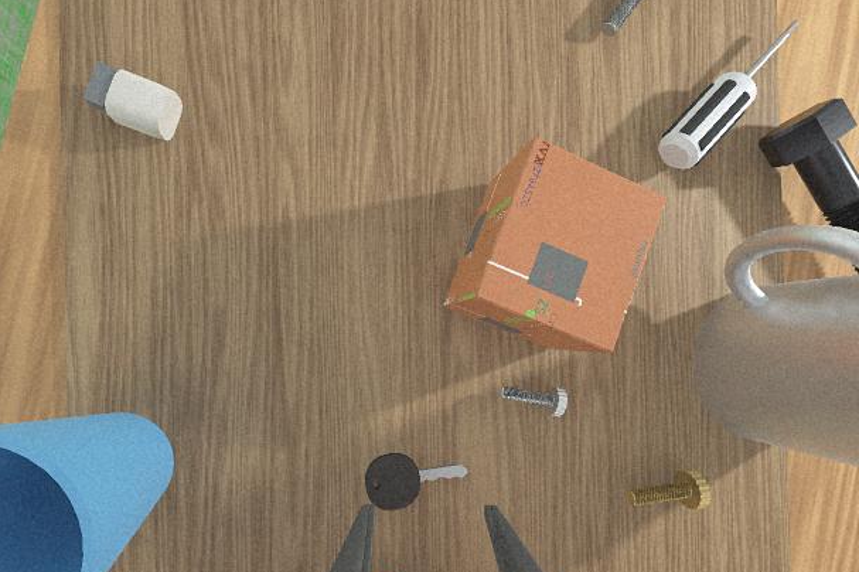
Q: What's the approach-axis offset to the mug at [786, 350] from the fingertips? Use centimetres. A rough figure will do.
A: 4 cm
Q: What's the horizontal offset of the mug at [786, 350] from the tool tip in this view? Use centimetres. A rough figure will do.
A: 15 cm right
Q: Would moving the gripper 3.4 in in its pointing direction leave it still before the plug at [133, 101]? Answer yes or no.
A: no
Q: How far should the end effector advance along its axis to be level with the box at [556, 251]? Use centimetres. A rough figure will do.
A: 3 cm
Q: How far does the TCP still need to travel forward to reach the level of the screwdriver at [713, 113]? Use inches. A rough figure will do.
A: 4 in
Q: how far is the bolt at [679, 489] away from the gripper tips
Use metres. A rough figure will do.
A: 0.15 m
